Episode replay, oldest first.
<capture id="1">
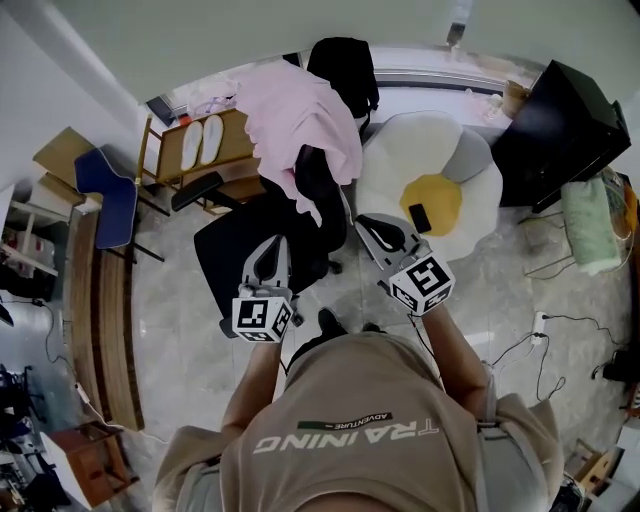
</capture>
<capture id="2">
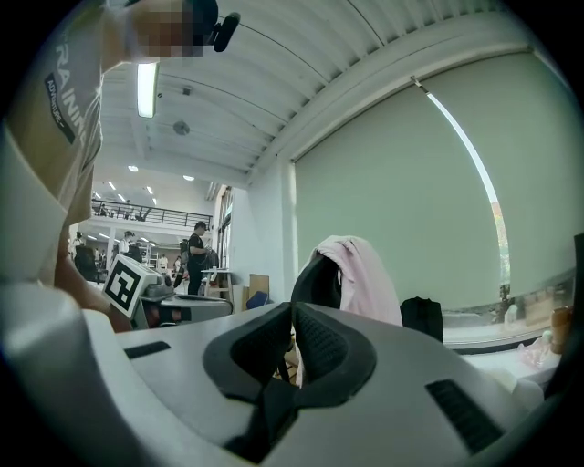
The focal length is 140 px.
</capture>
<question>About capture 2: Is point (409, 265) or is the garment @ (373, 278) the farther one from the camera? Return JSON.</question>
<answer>{"value": "point (409, 265)"}</answer>
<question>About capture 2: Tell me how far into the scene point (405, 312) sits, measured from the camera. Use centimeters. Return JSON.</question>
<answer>{"value_cm": 66.9}</answer>
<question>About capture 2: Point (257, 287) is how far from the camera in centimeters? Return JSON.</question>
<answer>{"value_cm": 195.0}</answer>
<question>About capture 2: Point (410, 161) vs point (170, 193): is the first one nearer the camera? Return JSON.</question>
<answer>{"value": true}</answer>
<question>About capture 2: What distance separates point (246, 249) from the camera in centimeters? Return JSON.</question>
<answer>{"value_cm": 244.7}</answer>
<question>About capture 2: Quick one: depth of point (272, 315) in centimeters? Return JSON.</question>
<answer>{"value_cm": 8.8}</answer>
